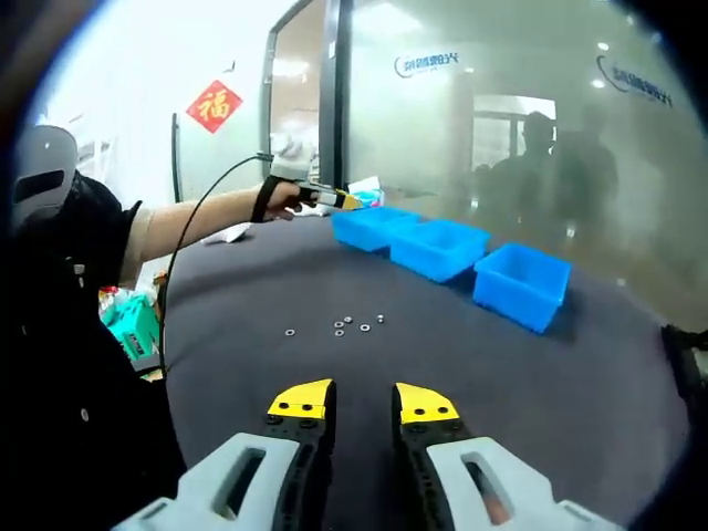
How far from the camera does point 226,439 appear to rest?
11.2cm

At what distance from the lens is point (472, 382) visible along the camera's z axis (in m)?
0.168

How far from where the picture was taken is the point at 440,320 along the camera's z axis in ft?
0.821

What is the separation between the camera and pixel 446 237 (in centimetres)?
45.6

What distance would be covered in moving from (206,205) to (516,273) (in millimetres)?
518

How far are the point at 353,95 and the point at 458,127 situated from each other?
19.50 inches

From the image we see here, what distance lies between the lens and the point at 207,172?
1.313m

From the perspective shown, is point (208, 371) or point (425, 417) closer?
point (425, 417)

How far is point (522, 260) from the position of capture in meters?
0.332

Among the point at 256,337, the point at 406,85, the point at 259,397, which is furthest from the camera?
the point at 406,85

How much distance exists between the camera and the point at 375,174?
808 mm

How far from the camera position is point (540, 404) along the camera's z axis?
0.132 meters

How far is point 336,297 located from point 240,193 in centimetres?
23.2

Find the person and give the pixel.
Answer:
[77,365]

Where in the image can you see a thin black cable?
(178,247)

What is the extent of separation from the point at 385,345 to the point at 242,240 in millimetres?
456

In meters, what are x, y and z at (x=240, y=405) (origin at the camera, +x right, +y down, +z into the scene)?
(-0.097, 0.105, 0.143)

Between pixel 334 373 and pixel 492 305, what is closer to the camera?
pixel 334 373

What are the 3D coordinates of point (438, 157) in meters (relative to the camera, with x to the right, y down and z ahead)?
(0.215, -0.334, 0.600)
